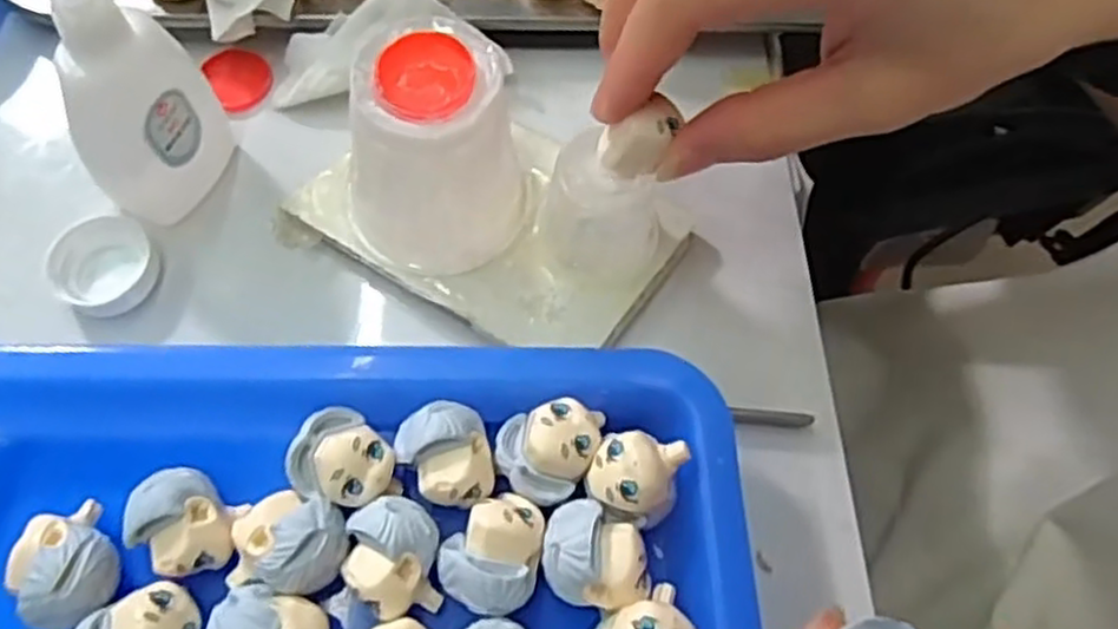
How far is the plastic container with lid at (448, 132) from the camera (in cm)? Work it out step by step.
Edges: (437, 16), (437, 277)
Actual size ≈ 7.5 cm
Size in pixels = 277 - 16 = 261 px
Focal length ≈ 850 px
Depth = focal length · actual size / size in pixels = 850 · 7.5 / 261 = 24.4 cm
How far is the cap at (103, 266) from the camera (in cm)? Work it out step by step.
Edges: (45, 266), (162, 266)
Actual size ≈ 3.6 cm
Size in pixels = 162 - 45 = 117 px
Depth = focal length · actual size / size in pixels = 850 · 3.6 / 117 = 26.2 cm
